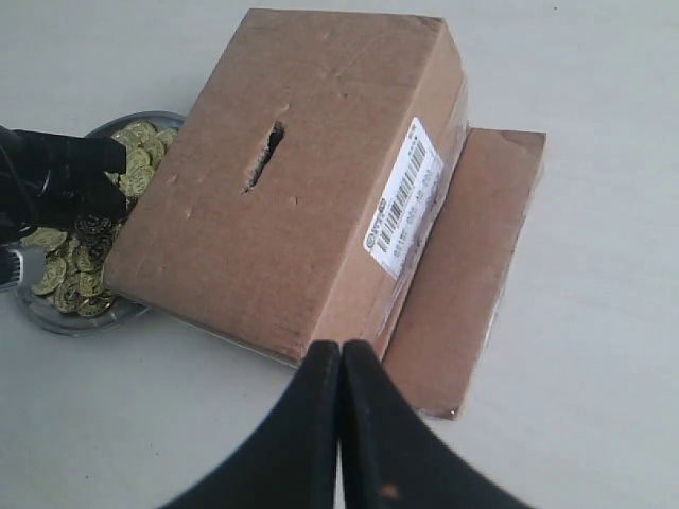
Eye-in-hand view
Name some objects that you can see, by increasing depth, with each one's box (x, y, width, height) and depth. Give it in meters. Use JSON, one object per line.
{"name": "brown cardboard box", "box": [105, 10, 361, 353], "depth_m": 0.261}
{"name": "brown cardboard box", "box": [384, 129, 162, 289], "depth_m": 0.313}
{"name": "gold coin", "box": [77, 296, 38, 22], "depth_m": 0.405}
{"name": "gold coin", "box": [79, 271, 25, 27], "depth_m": 0.413}
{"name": "round metal tray", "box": [15, 111, 169, 226], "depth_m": 0.413}
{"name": "gold coin", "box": [54, 275, 29, 38], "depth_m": 0.414}
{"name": "gold coin", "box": [74, 245, 30, 28], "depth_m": 0.423}
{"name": "gold coin", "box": [32, 257, 35, 39], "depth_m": 0.427}
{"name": "gold coin", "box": [64, 236, 17, 41], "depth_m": 0.432}
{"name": "gold coin", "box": [125, 166, 30, 31], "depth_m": 0.440}
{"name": "gold coin", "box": [21, 228, 47, 24], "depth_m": 0.444}
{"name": "gold coin", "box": [126, 147, 25, 27], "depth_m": 0.451}
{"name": "gold coin", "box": [143, 137, 23, 31], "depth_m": 0.452}
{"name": "gold coin", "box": [156, 128, 22, 20], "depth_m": 0.453}
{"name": "gold coin", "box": [111, 129, 30, 23], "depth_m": 0.463}
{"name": "gold coin", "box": [124, 121, 32, 22], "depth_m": 0.466}

